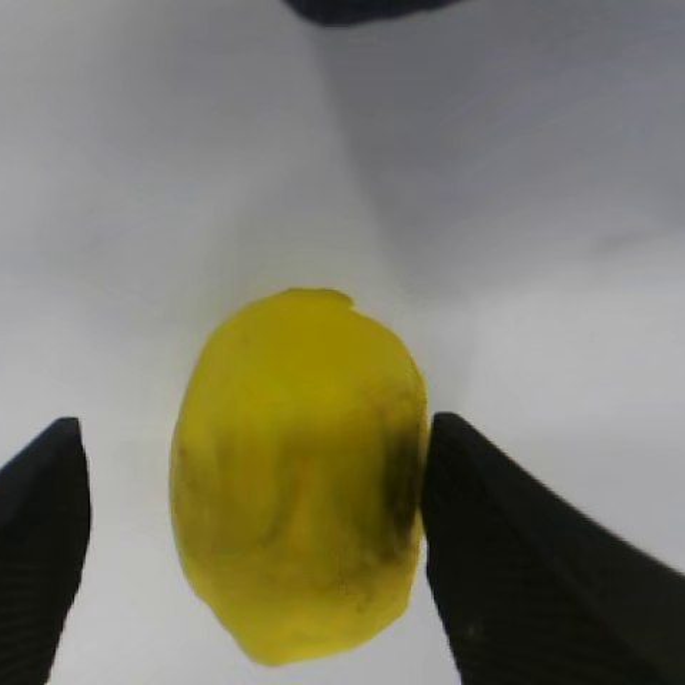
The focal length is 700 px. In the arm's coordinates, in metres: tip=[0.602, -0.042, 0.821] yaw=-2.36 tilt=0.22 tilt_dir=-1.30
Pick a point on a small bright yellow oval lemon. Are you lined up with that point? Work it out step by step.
Small bright yellow oval lemon: at (296, 477)
Going straight down, the gripper lands at: (252, 463)
Offset right in the picture ≈ 0.006 m
Offset up in the picture ≈ 0.001 m
Picture right, in the arm's axes = (cos(yaw), sin(yaw)) = (cos(-2.36), sin(-2.36)) = (-0.710, -0.704)
Picture up, in the arm's axes = (-sin(yaw), cos(yaw)) = (0.704, -0.710)
Move = offset right × picture right + offset up × picture up = 0.006 × (-0.710, -0.704) + 0.001 × (0.704, -0.710) = (-0.004, -0.005) m
Target = tip + move = (0.602, -0.042) + (-0.004, -0.005) = (0.598, -0.047) m
Length of the move = √((-0.004)² + (-0.005)²) = 0.006 m
Lined up (within 0.02 m)? 0.006 < 0.02, so yes
